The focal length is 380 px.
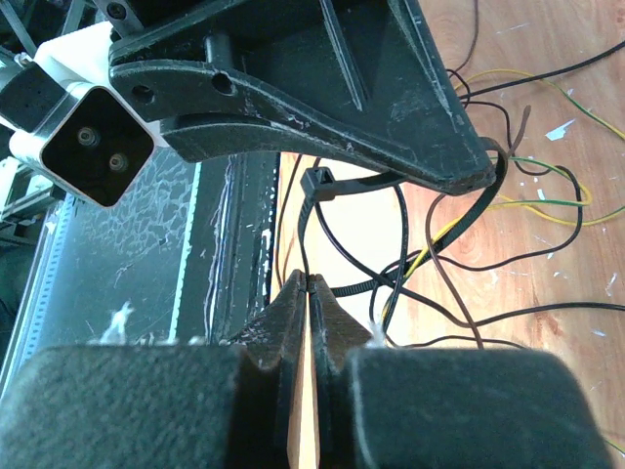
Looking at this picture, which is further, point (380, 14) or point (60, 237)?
point (60, 237)

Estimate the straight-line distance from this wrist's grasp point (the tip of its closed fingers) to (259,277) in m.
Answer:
0.21

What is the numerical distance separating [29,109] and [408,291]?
0.23 metres

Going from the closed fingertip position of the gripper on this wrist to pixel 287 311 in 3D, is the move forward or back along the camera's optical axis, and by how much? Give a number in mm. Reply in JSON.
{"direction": "back", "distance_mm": 47}

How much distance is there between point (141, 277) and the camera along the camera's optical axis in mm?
461

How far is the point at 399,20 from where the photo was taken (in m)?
0.11

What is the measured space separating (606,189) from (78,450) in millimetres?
263

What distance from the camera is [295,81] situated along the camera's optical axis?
0.380 feet

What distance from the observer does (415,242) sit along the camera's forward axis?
0.27 metres

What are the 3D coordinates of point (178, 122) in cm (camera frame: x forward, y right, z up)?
(14.4, -5.0, 4.2)

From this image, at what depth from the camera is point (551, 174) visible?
0.754 feet

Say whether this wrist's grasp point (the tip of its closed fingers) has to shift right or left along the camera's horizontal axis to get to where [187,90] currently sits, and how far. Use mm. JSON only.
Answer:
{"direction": "left", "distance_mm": 33}

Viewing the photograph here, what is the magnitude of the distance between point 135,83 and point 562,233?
229mm

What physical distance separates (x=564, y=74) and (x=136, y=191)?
50.4cm

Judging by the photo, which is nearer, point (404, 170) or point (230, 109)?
point (404, 170)

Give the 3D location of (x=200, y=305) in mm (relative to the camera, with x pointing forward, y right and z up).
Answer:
(383, -110, -74)

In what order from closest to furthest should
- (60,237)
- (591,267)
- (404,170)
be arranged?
(404,170)
(591,267)
(60,237)

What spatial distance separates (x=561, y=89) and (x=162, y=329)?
0.41m

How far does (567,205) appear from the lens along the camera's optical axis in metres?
0.22

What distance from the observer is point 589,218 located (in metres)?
0.21

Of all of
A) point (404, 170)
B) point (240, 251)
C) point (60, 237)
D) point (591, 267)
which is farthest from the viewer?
point (60, 237)

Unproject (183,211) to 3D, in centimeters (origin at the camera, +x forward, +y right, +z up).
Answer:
(44.9, -15.0, 2.4)

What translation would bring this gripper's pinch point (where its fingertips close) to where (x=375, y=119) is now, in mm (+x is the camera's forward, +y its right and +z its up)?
(-43, 25, 51)

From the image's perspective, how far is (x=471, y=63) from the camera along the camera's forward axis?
0.28 metres

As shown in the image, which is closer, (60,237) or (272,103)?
(272,103)

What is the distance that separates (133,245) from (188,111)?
41.1cm

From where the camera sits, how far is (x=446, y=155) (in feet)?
0.32
